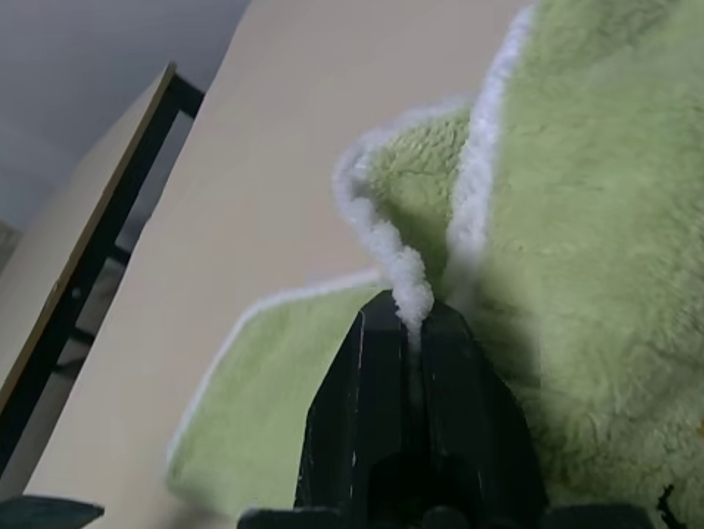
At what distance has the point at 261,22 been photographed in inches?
34.45

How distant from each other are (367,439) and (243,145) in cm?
56.3

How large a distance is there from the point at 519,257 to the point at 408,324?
0.027 meters

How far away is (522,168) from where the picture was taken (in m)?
0.124

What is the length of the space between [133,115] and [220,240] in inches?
44.19

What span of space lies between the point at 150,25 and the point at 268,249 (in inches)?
51.28

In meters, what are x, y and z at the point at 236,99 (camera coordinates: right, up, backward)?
(-0.147, 0.210, -0.741)

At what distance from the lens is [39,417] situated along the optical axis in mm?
952

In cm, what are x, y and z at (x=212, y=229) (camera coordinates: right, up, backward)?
(-13.1, 3.3, -54.7)

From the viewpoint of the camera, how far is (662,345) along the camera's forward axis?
93mm

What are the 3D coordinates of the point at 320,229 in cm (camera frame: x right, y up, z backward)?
(-2.1, 2.3, -38.0)

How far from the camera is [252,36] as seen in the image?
872 mm

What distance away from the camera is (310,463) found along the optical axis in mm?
84

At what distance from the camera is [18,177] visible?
191.9 cm

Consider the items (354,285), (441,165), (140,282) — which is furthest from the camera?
(140,282)

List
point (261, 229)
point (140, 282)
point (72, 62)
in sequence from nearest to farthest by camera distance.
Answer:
point (261, 229)
point (140, 282)
point (72, 62)

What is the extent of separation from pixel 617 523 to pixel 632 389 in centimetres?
3.4

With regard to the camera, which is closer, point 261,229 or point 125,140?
point 261,229

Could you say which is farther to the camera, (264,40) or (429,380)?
(264,40)

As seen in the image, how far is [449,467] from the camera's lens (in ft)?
0.263

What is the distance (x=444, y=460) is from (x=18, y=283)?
5.203ft

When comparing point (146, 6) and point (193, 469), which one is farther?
point (146, 6)

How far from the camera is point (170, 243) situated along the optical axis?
25.01 inches
